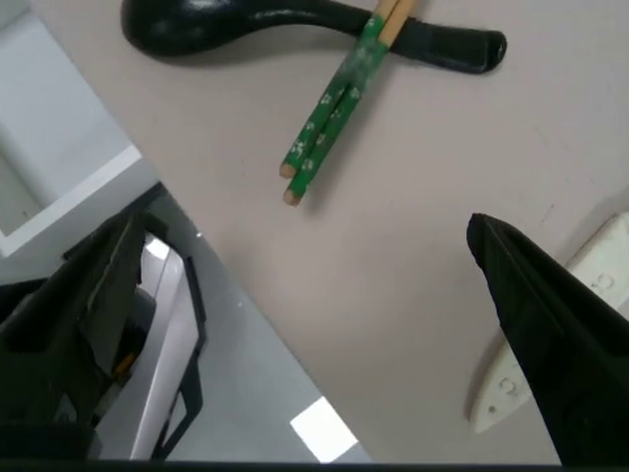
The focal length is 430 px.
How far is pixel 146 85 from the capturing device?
19.9 centimetres

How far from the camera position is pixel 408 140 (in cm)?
22.5

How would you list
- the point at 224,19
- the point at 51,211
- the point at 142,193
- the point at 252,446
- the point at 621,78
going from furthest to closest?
the point at 252,446, the point at 142,193, the point at 51,211, the point at 621,78, the point at 224,19

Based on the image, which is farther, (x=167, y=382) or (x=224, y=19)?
(x=167, y=382)

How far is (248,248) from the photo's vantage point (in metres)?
0.206

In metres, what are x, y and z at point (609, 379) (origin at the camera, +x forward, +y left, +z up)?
(0.080, -0.052, -0.025)

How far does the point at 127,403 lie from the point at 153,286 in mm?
230

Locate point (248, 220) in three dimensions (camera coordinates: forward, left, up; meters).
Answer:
(0.207, 0.032, 0.007)

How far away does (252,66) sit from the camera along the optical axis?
209mm

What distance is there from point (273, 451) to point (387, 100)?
955 mm

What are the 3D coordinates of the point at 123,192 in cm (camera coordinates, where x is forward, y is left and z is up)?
(53.4, 24.4, 5.6)

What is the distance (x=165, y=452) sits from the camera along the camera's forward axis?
2.690 ft

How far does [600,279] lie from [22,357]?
10.13 inches

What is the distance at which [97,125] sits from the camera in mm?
582

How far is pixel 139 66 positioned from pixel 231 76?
0.144 ft

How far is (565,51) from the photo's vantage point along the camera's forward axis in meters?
0.246

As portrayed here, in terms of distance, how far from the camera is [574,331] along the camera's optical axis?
0.296ft

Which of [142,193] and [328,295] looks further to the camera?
[142,193]

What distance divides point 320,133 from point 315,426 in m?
0.928

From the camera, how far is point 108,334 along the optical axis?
0.319 ft

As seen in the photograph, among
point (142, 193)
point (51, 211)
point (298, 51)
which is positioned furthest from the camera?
point (142, 193)

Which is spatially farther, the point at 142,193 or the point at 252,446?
the point at 252,446

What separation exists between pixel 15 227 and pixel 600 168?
0.574m
